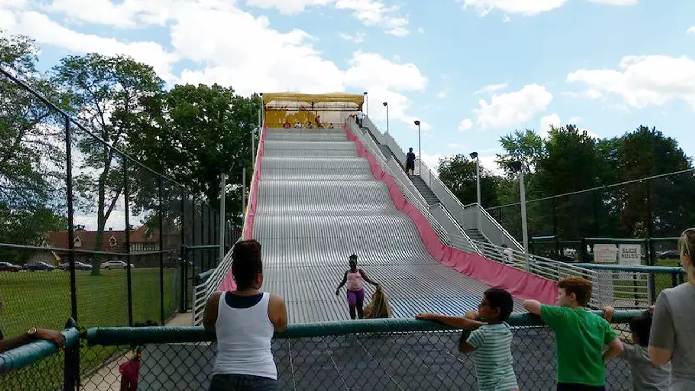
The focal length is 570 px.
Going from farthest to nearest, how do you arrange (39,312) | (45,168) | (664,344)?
(39,312)
(45,168)
(664,344)

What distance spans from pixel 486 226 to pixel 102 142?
540 inches

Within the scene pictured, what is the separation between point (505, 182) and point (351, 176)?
153 feet

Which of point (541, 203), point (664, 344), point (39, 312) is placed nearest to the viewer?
point (664, 344)

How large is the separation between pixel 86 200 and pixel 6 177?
251 cm

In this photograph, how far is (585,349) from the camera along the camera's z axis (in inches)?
134

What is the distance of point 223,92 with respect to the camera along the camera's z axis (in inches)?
1909

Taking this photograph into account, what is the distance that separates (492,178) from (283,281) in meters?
68.4

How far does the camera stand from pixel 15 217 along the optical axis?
4555 mm

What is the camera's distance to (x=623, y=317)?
371cm

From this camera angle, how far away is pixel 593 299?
9.27 m

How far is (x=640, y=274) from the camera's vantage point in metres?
12.7

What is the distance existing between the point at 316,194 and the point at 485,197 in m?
51.3

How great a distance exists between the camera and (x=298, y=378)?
21.3 feet

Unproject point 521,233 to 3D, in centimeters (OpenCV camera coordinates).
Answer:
(631, 137, 2059)

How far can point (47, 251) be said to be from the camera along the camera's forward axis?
5398 millimetres

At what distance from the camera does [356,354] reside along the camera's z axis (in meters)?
7.61

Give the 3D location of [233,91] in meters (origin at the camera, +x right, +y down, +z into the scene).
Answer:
(-9.84, -8.96, 48.91)

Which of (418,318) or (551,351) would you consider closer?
(418,318)

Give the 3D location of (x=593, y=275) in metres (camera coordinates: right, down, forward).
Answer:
(4.25, 1.39, 9.82)

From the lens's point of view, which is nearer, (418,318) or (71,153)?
(418,318)

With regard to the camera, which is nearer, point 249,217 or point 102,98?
point 249,217

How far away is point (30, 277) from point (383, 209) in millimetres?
17670
